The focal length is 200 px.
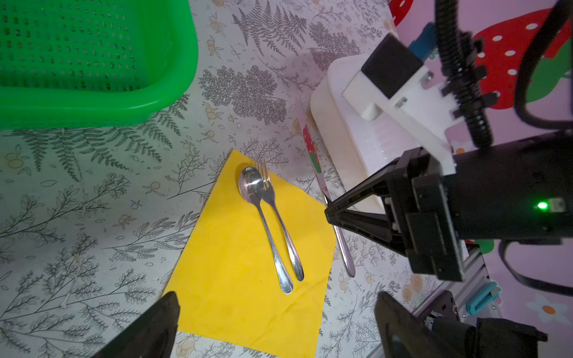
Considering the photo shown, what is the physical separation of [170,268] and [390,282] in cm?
35.9

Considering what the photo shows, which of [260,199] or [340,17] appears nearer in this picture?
[260,199]

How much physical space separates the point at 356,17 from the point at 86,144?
22.37 inches

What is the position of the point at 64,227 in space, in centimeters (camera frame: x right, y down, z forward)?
(-19.5, 3.3, 18.2)

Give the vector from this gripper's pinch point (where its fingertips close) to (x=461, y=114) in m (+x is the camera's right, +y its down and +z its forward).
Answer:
(0.120, -0.096, 0.036)

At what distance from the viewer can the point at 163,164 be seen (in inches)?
9.01

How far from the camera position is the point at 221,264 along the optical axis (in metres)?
0.24

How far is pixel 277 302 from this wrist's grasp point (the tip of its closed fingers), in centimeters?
18.6

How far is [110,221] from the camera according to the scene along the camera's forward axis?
7.81 inches

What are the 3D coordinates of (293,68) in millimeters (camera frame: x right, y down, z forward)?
(26, -194, 348)

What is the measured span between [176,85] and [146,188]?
116 mm

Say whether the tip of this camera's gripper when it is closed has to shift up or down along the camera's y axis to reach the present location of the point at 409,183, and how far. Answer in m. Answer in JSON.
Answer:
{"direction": "up", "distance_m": 0.053}

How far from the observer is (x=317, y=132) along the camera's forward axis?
0.35 m

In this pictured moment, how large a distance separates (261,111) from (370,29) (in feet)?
1.32

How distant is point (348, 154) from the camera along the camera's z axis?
0.30m

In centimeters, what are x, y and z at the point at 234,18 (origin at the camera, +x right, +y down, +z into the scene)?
(-6.9, -24.6, 31.0)

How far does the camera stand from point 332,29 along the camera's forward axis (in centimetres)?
41.8

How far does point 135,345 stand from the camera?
65 millimetres

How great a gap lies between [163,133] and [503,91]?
690 millimetres

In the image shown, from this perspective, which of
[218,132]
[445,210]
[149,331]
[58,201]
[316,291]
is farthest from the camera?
[316,291]

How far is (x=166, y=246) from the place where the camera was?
216 millimetres

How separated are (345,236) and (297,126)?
0.615 feet

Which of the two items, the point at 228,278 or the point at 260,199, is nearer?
the point at 228,278

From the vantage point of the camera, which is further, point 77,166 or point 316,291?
point 316,291

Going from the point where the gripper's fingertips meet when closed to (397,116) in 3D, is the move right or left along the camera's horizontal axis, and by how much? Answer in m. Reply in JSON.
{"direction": "right", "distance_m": 0.084}

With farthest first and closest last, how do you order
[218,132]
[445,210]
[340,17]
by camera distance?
[340,17] > [218,132] > [445,210]

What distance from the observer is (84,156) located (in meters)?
0.20
